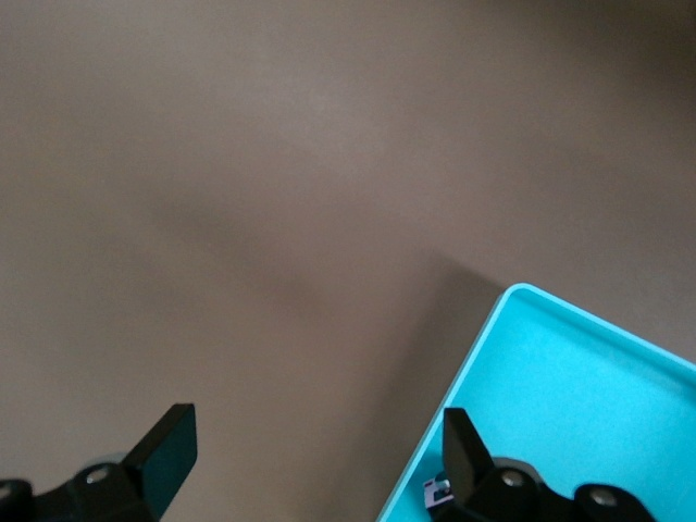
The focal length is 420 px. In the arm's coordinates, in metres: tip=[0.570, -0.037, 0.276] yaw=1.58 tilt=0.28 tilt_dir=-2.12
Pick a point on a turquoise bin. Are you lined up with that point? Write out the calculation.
Turquoise bin: pixel (569, 396)
Where the gripper would land: (401, 329)
Gap right in the image ≈ 0.155 m
Gap up in the image ≈ -0.060 m
Image right, in the arm's axes = (cos(yaw), sin(yaw)) = (cos(1.58), sin(1.58)) = (-0.009, 1.000)
Image up, in the arm's axes = (-sin(yaw), cos(yaw)) = (-1.000, -0.009)
Move = gap right × image right + gap up × image up = 0.155 × (-0.009, 1.000) + (-0.060) × (-1.000, -0.009) = (0.059, 0.156) m
Goal = tip + move = (0.570, -0.037) + (0.059, 0.156) = (0.629, 0.119) m
Length of the move = √(0.059² + 0.156²) = 0.167 m
Lined up (within 0.02 m)? 0.167 ≥ 0.02, so no
